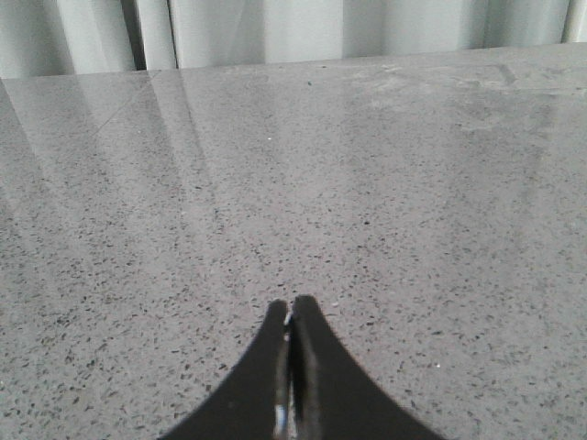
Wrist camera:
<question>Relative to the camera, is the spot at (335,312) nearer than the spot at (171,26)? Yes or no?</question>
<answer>yes</answer>
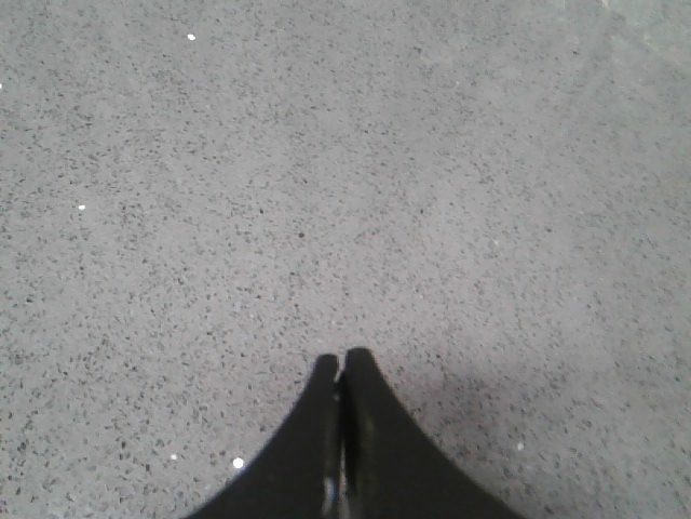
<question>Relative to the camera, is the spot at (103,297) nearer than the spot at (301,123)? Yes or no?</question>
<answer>yes</answer>
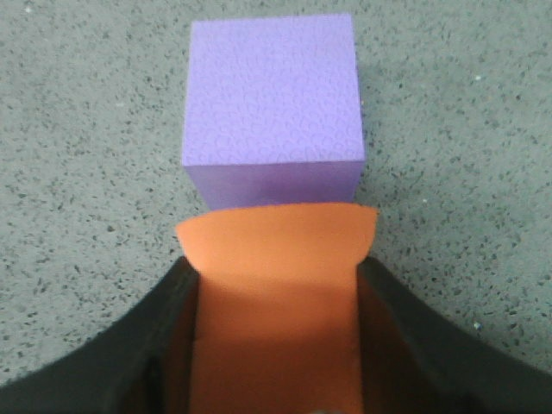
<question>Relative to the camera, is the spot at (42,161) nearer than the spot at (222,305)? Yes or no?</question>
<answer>no</answer>
